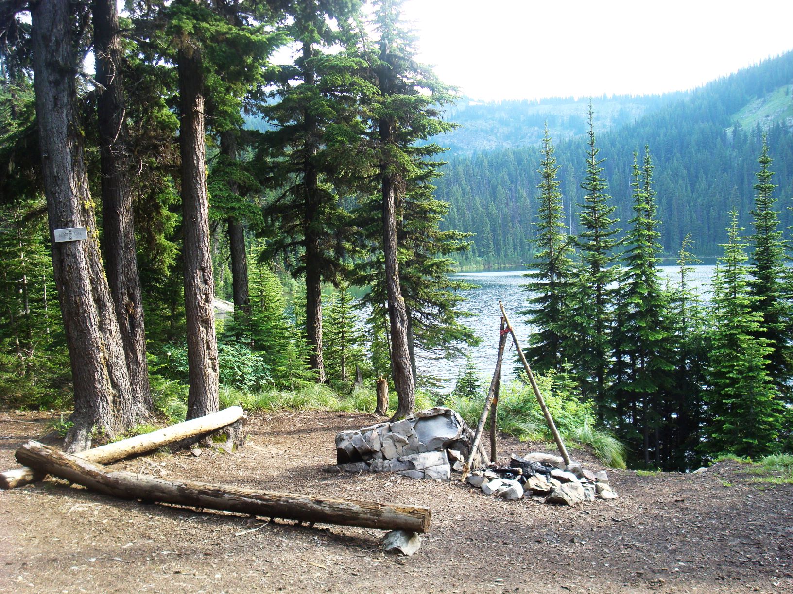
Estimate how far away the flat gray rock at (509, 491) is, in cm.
610.9
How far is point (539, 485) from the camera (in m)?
6.25
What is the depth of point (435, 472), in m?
6.52
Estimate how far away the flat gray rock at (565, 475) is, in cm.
657.0
